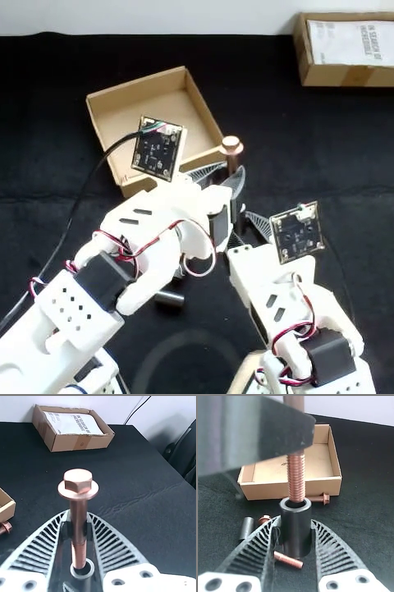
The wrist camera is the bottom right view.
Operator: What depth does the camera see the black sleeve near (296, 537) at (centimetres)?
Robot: About 11.3 centimetres.
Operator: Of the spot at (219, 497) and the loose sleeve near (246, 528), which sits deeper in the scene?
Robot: The spot at (219, 497).
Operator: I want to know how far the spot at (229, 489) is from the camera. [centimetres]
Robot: 32.9 centimetres, roughly.
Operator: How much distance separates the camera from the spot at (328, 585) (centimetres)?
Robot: I'd estimate 7.4 centimetres.
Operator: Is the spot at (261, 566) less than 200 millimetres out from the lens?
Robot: yep
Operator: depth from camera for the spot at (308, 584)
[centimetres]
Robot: 22.9 centimetres or so.
